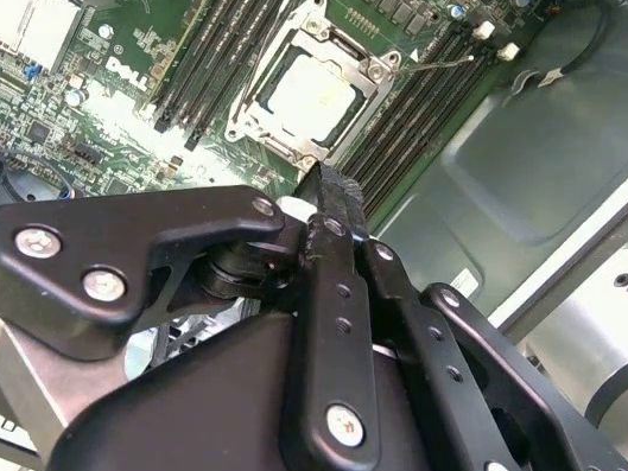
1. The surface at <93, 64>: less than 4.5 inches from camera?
no
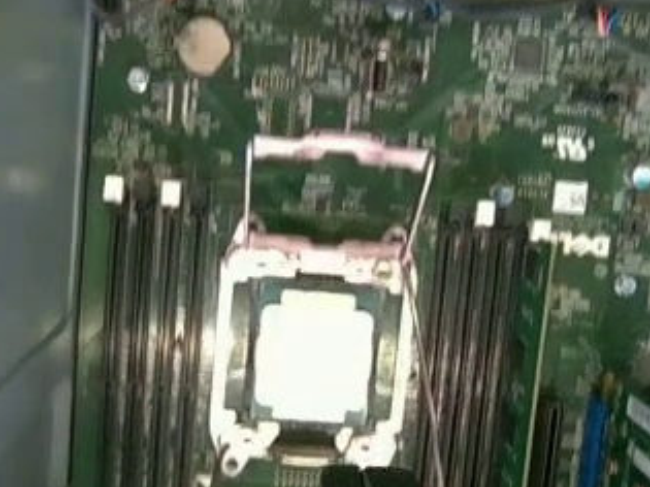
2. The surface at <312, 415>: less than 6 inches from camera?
no
